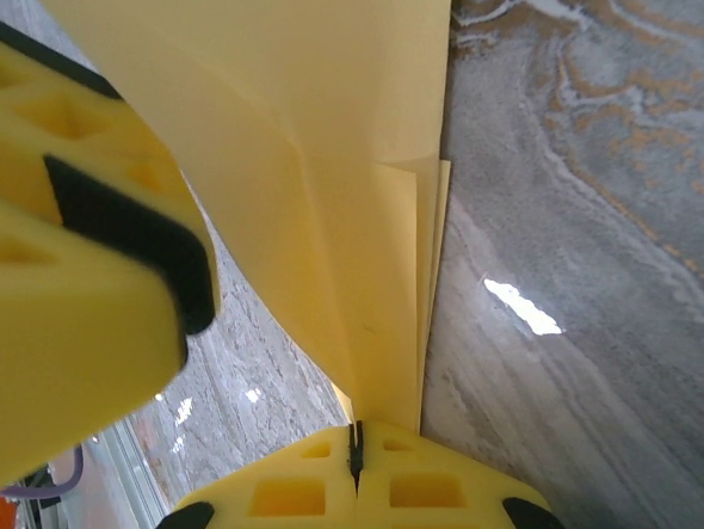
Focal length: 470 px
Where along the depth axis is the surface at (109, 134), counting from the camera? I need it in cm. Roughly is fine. Around 6 centimetres
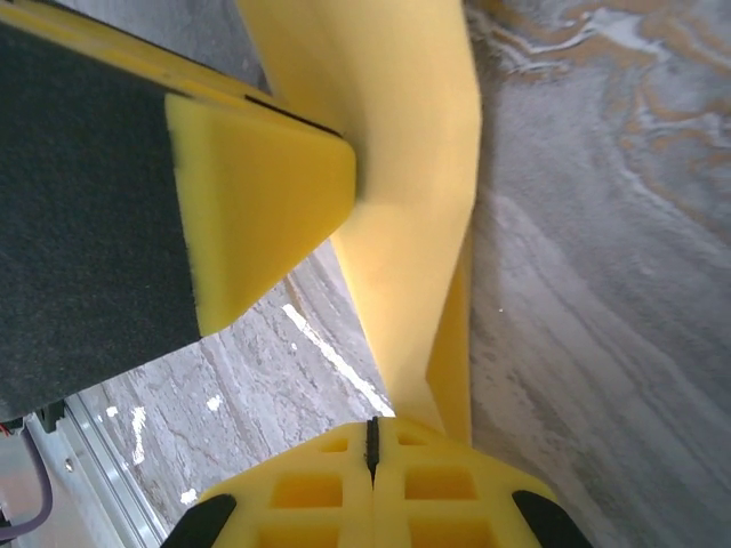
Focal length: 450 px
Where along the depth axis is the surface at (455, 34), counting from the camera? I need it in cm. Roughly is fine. Around 7 centimetres
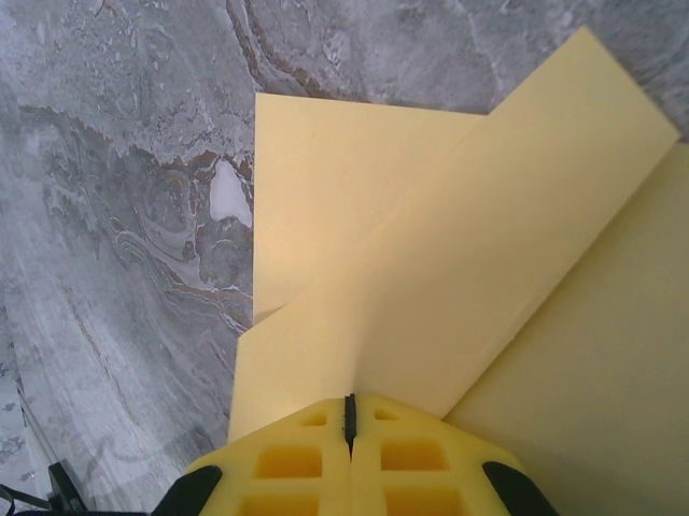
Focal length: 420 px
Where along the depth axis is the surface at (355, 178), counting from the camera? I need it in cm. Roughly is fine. Around 8 centimetres
